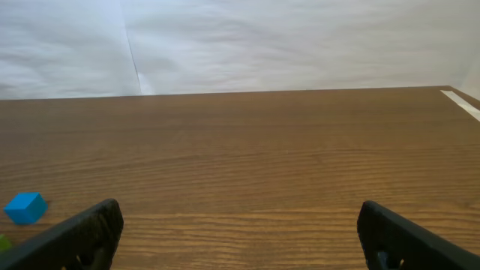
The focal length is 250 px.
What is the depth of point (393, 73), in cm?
63.2
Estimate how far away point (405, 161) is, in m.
0.391
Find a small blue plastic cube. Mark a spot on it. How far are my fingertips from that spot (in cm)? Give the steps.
Where the fingertips would meet: at (239, 213), depth ~ 9.9 cm
Small blue plastic cube: at (25, 209), depth ~ 29.8 cm
Ahead = object depth - fingertip depth = 29.8 - 9.9 = 19.9 cm
Right of the fingertips ~ -26.1 cm
Down from the fingertips ~ 5.7 cm
Total distance = sqrt(ahead**2 + right**2 + down**2) = sqrt(19.9**2 + (-26.1)**2 + 5.7**2) = 33.3 cm
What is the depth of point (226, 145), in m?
0.447
